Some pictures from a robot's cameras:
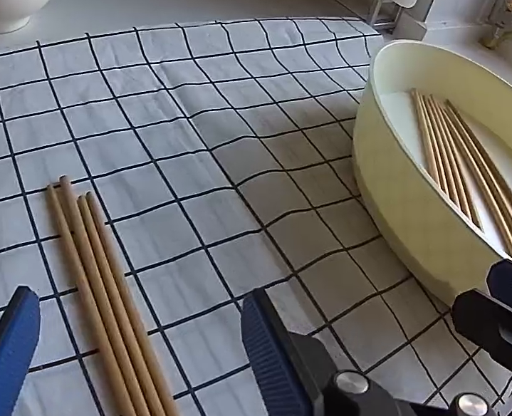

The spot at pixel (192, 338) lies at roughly 24 centimetres from the camera.
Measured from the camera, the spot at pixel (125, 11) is 45 centimetres away.
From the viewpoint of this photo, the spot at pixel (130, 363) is 21 centimetres away.
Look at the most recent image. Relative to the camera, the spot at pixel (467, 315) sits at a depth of 15 centimetres.
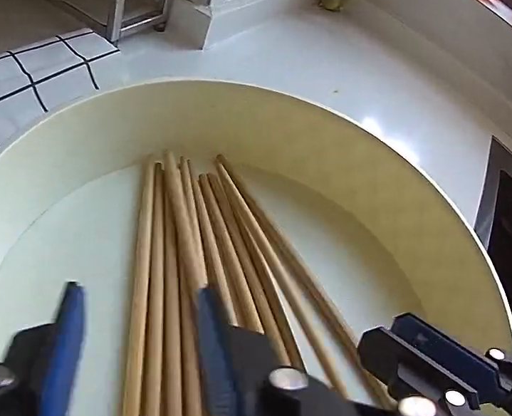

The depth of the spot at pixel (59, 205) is 22 centimetres.
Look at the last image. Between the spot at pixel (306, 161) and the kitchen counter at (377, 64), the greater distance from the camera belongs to the kitchen counter at (377, 64).
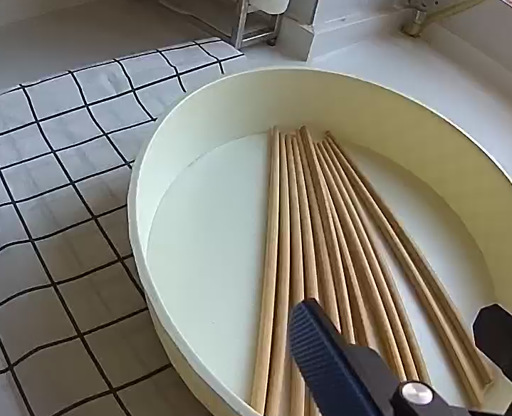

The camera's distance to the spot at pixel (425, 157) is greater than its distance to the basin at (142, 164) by 14 centimetres.
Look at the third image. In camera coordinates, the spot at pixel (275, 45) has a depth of 53 centimetres.
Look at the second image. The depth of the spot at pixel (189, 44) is 42 centimetres.
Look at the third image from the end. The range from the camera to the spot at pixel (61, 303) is 22 centimetres.
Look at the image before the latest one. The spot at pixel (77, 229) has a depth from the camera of 22 centimetres.
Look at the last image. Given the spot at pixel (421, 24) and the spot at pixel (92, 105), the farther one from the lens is the spot at pixel (421, 24).
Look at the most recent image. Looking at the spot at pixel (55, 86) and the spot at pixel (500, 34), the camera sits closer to the spot at pixel (55, 86).
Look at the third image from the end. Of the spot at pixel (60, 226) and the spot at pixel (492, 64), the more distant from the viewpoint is the spot at pixel (492, 64).
